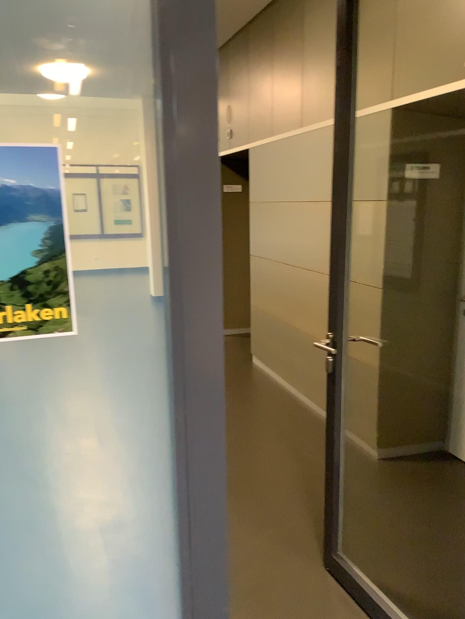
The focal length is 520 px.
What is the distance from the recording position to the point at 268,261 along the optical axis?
4.78 m

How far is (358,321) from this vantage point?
312cm

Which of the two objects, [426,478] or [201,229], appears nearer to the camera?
[201,229]

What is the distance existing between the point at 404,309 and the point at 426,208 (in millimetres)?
607

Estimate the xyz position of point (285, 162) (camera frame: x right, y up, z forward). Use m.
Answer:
(0.44, 1.14, 4.19)

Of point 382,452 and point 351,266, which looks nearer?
point 351,266

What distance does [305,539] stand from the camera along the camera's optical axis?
8.03ft

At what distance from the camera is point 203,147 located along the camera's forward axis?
2.62 ft

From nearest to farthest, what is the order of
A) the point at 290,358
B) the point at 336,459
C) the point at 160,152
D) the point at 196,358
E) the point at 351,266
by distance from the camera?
1. the point at 160,152
2. the point at 196,358
3. the point at 336,459
4. the point at 351,266
5. the point at 290,358

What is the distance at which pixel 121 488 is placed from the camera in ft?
10.0

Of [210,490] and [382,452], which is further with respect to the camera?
[382,452]

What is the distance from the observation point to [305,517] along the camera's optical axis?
2609 mm

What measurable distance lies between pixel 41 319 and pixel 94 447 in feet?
9.49

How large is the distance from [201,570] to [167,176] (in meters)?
0.72

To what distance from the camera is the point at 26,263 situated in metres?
0.80

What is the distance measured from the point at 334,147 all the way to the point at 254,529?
1.86m

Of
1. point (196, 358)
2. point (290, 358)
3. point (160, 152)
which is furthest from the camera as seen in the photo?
point (290, 358)

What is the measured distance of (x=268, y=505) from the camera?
2.76m

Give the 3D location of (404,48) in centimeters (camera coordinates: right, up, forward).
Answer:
(90, 133, 269)

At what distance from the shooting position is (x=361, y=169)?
2926 millimetres

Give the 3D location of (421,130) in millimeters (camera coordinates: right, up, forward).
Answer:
(1057, 959, 2871)

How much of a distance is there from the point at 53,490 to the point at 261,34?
3.86 metres

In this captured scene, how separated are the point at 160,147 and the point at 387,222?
7.92ft
